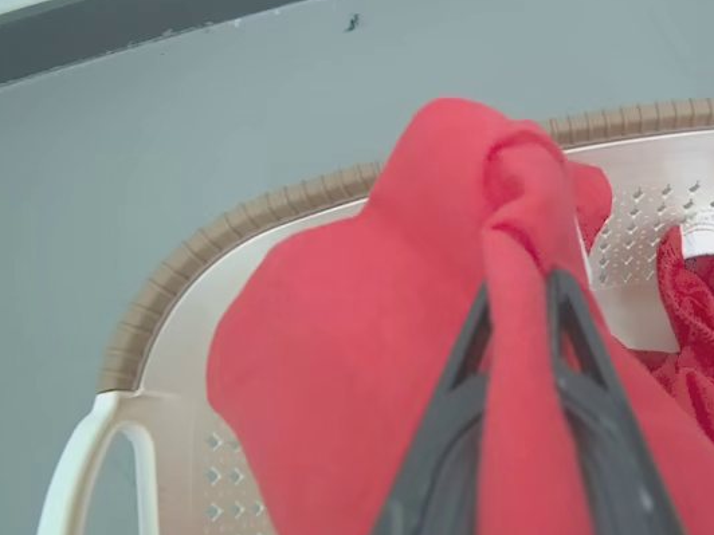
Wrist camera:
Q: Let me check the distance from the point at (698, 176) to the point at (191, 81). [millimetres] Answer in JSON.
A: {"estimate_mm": 338}
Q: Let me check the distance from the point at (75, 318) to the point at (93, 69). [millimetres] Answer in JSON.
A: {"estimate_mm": 172}
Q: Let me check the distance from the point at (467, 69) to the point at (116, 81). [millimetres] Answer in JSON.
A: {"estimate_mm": 233}
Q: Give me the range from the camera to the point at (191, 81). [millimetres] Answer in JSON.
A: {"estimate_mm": 463}
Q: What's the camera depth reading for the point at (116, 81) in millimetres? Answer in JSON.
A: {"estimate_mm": 478}
